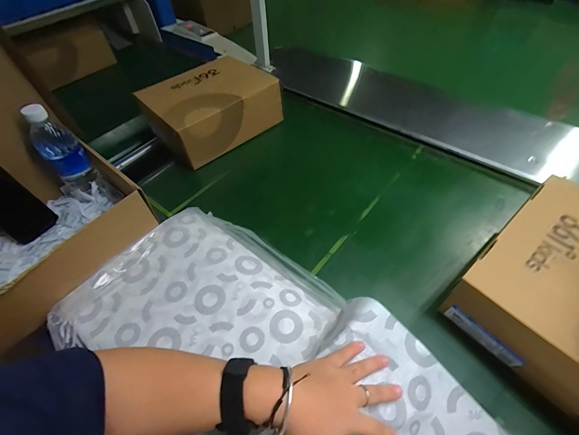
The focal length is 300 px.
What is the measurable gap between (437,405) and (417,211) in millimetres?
361

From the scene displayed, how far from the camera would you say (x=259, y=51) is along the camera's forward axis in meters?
0.84

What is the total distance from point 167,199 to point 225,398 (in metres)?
0.53

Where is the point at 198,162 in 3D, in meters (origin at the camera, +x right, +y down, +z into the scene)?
(-0.215, -0.128, 0.694)

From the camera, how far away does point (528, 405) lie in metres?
0.40

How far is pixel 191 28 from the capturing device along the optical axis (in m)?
1.01

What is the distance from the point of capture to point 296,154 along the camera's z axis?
0.85m

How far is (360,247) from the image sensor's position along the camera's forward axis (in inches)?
22.49

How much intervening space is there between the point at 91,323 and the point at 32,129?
1.008ft

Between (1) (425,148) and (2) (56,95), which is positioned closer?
(1) (425,148)

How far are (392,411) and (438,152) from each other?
1.874 ft

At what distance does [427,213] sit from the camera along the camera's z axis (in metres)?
0.60

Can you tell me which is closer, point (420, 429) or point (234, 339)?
point (420, 429)

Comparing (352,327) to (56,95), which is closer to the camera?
(352,327)

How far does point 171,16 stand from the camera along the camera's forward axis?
115.0 cm

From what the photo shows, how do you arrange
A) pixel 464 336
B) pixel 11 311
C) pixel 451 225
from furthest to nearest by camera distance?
pixel 451 225 > pixel 464 336 > pixel 11 311

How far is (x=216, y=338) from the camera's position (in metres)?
0.43

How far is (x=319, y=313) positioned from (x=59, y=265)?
37.7 centimetres

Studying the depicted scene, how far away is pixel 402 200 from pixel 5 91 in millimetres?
711

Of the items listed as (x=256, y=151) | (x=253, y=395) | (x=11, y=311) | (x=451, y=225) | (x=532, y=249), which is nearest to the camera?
(x=253, y=395)

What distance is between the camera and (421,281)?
51.9 centimetres

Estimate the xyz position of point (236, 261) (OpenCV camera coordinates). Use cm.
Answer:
(-9.1, 7.6, 50.9)

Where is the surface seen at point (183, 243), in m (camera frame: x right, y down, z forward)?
(-0.186, 0.045, 0.521)
